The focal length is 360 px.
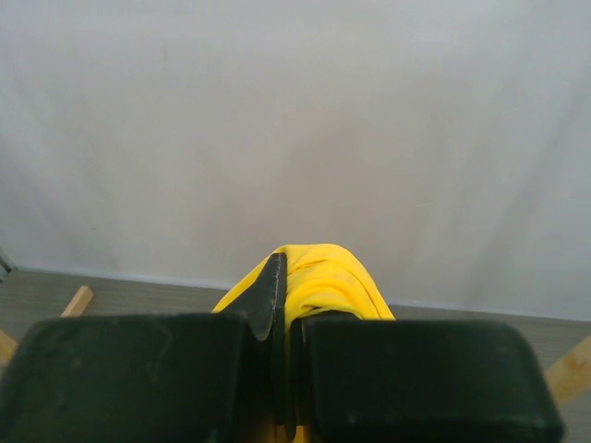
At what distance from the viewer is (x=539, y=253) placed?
484 millimetres

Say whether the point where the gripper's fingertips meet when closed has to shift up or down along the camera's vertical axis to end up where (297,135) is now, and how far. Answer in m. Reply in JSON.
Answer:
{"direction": "up", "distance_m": 0.113}

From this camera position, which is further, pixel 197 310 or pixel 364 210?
pixel 197 310

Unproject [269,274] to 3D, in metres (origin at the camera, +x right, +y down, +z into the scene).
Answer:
(-0.009, 0.017, 0.118)

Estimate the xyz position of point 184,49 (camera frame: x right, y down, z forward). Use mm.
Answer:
(-109, -166, 346)

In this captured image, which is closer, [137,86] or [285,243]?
[137,86]

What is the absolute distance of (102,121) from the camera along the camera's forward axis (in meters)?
0.413

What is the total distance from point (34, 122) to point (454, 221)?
1.731 feet

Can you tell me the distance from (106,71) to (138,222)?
226mm

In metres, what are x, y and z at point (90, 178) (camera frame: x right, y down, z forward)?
(-0.274, -0.057, 0.477)

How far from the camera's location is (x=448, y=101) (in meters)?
0.354

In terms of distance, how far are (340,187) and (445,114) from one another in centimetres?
14.2

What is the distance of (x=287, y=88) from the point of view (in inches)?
14.28

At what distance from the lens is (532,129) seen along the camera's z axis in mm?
364

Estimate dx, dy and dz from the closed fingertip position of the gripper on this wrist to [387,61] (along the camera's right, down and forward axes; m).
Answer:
(0.087, -0.167, 0.185)

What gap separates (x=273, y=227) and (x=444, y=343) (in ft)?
1.554

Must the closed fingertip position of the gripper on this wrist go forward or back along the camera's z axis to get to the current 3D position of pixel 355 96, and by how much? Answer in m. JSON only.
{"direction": "forward", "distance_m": 0.212}

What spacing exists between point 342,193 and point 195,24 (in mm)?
241

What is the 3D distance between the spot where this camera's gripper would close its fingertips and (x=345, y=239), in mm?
364

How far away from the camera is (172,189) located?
476 mm

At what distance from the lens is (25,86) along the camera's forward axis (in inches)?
15.42

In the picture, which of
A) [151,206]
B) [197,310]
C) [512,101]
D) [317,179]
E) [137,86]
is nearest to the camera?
[512,101]

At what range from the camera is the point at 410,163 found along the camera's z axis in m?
0.409

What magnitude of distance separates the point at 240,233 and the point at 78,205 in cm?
23.8

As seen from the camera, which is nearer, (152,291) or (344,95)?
(344,95)

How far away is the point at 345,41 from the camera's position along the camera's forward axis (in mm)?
326

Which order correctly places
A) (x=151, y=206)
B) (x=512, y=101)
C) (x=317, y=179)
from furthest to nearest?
1. (x=151, y=206)
2. (x=317, y=179)
3. (x=512, y=101)
